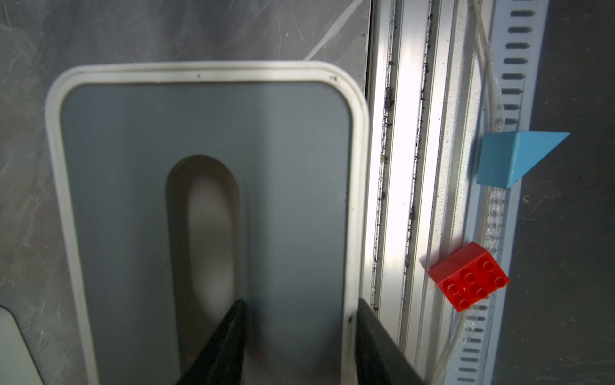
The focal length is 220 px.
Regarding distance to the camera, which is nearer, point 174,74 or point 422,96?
point 174,74

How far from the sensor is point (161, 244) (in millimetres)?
82

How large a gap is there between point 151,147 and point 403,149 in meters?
0.186

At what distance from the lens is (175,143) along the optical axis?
7.7 cm

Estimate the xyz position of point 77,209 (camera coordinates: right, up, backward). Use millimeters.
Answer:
(-85, -7, -82)

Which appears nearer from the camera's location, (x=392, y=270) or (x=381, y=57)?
(x=381, y=57)

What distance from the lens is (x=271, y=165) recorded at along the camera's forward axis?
0.246 feet

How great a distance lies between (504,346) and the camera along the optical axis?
20.9cm

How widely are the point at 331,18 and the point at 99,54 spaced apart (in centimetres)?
20.9

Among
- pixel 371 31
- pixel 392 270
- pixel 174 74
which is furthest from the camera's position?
pixel 392 270

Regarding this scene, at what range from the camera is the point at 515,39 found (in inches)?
6.77

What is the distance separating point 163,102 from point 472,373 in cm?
33.0

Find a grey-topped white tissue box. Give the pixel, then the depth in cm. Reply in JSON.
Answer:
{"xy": [133, 167], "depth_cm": 7.9}

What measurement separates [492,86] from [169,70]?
0.232 metres

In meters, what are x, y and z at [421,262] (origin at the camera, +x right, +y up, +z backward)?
(0.114, -0.065, -0.204)

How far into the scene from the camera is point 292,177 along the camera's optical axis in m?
0.075

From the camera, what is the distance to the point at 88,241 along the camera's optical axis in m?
0.083

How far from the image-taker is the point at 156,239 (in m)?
0.082
